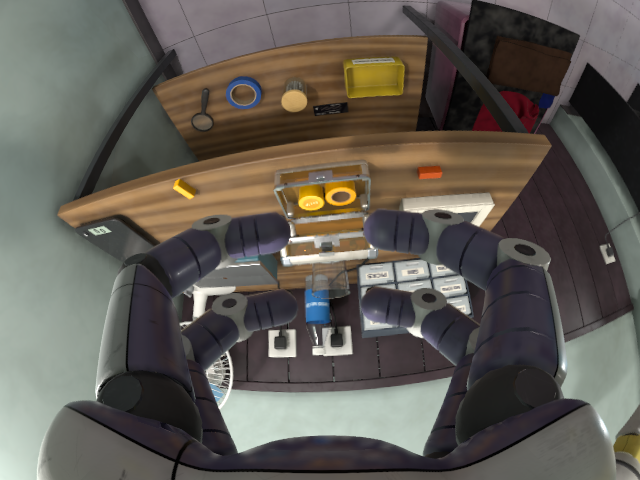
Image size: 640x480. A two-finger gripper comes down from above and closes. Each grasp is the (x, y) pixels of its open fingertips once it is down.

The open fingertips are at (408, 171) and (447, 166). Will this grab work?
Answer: Yes

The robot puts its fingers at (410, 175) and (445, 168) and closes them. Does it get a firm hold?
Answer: Yes

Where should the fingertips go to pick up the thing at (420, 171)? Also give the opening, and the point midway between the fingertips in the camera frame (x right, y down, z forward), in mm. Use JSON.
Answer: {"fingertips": [[411, 169], [445, 171]], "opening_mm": 54, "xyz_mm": [152, -97, 347]}

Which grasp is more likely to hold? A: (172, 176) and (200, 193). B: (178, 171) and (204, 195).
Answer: A

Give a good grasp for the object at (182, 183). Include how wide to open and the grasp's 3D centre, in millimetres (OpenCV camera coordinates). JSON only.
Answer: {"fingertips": [[171, 174], [197, 197]], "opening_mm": 63, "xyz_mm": [-196, -78, 352]}

